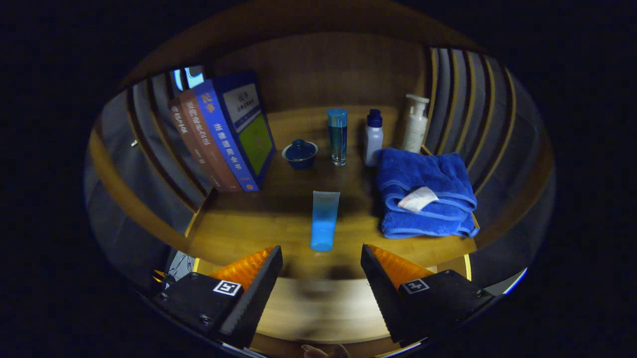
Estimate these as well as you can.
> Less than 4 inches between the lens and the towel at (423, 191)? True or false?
False
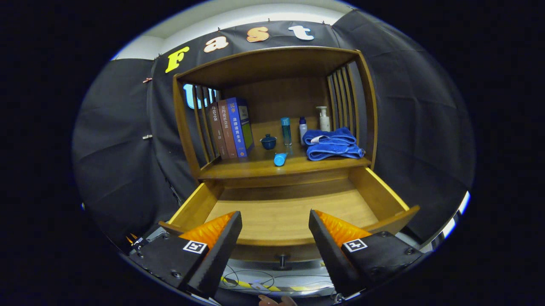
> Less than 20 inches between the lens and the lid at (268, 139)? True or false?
False
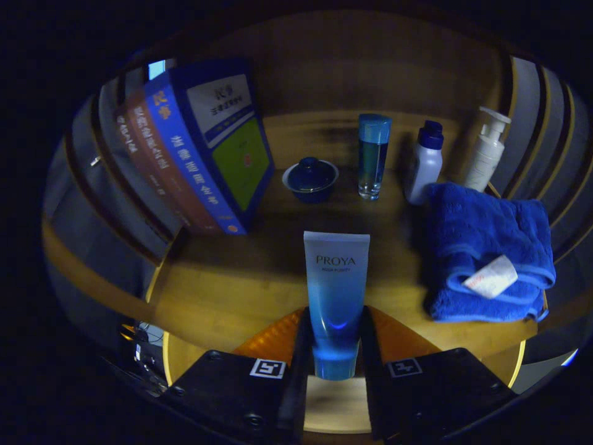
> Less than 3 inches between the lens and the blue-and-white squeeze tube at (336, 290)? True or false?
False
